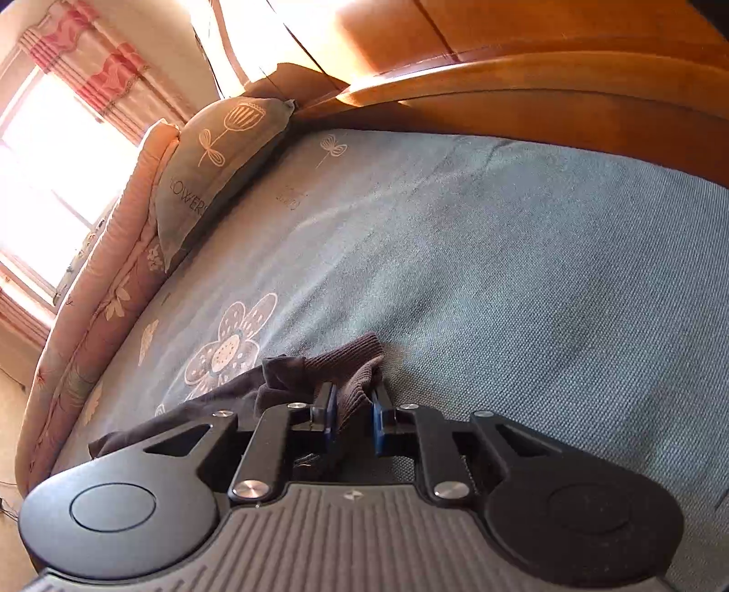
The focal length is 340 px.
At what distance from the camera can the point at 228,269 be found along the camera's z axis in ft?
1.508

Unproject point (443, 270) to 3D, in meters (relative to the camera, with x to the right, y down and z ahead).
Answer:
(0.052, -0.025, 0.192)

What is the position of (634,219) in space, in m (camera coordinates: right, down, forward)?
(0.140, -0.046, 0.121)

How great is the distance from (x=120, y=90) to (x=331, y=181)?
2.262 metres

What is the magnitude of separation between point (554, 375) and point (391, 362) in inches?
3.35

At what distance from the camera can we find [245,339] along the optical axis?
12.28 inches

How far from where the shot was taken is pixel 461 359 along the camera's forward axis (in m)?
0.150

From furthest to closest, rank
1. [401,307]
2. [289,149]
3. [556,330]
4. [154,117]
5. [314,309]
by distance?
[154,117], [289,149], [314,309], [401,307], [556,330]

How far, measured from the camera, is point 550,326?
0.128 m

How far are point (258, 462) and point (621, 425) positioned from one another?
0.117 meters

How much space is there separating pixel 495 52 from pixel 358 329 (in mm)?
210

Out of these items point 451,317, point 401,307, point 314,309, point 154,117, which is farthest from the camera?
point 154,117

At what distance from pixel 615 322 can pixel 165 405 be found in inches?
17.07

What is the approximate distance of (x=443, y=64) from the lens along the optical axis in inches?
8.27

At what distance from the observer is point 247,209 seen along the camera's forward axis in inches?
22.72

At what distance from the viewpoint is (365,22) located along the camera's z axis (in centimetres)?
24.3

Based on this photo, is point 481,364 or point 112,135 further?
point 112,135

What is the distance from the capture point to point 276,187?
21.17 inches

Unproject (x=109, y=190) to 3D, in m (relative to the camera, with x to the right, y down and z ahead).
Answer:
(-1.782, -0.901, 1.895)

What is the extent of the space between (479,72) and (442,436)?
237 millimetres

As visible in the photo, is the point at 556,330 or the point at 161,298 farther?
the point at 161,298

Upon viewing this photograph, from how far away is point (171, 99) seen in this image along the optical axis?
1659 mm

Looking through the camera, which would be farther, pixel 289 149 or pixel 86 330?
pixel 86 330
